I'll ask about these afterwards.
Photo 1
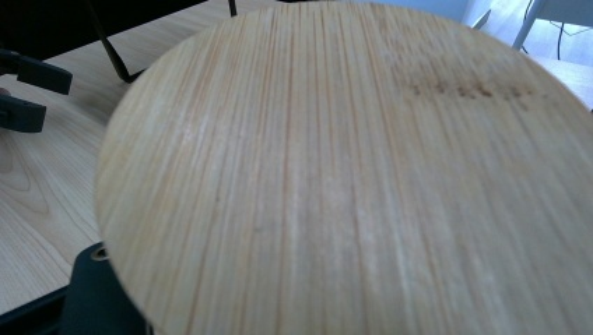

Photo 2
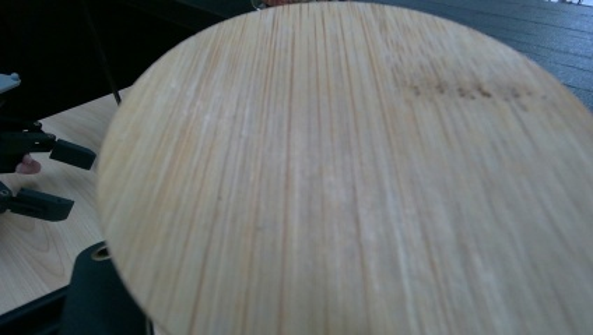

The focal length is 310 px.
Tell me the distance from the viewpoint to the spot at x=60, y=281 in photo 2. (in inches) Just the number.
10.7
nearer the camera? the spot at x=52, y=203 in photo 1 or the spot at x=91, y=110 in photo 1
spot at x=52, y=203 in photo 1
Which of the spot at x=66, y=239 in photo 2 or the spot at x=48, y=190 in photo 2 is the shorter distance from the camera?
spot at x=66, y=239 in photo 2
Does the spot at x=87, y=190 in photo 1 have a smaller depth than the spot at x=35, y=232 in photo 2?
yes
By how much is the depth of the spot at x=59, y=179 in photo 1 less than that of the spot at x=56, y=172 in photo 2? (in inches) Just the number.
4.4
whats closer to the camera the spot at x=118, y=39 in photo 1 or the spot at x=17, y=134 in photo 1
spot at x=17, y=134 in photo 1
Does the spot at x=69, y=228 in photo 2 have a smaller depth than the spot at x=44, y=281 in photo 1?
no
